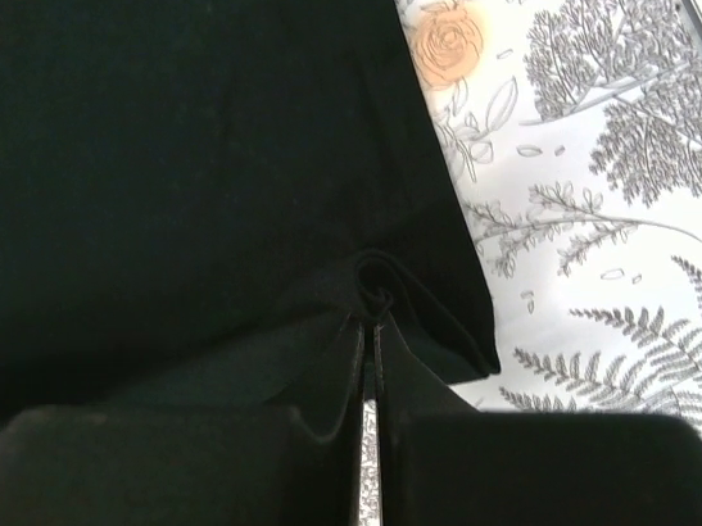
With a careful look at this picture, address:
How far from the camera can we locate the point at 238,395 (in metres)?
0.263

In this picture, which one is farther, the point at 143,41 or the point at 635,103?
the point at 143,41

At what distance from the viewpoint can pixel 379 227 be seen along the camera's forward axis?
0.213m

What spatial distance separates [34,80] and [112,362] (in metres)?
0.145

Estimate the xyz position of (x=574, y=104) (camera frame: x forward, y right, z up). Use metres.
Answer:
(0.181, 0.083, 0.059)

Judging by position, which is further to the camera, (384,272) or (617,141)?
(384,272)

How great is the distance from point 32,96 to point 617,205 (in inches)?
10.20

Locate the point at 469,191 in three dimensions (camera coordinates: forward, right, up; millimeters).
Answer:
(199, 47, 28)

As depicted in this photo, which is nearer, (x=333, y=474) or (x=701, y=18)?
(x=333, y=474)

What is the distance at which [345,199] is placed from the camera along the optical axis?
0.700 ft

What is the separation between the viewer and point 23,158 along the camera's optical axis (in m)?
0.248

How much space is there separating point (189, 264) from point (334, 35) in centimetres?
12.5

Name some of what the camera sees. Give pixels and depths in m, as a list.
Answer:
- black t-shirt [182,134]: 0.223 m

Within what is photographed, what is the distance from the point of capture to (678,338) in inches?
7.64

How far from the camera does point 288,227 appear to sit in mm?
225

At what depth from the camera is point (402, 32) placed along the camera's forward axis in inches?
7.44

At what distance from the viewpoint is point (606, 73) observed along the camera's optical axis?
17.6 centimetres

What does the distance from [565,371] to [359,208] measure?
4.37 inches
